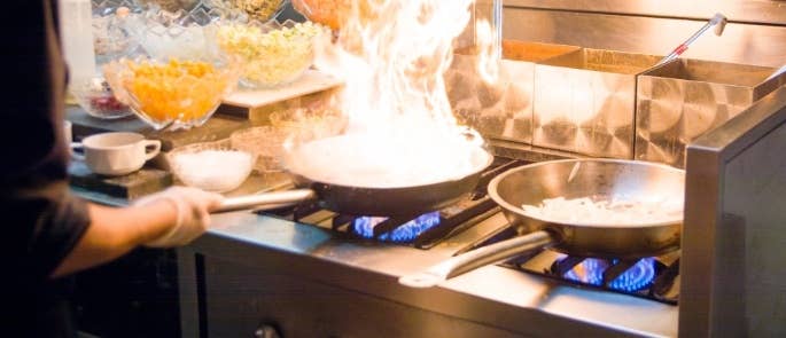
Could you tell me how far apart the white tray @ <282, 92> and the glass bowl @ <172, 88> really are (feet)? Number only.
0.8
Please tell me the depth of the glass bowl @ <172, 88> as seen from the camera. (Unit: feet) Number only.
9.5
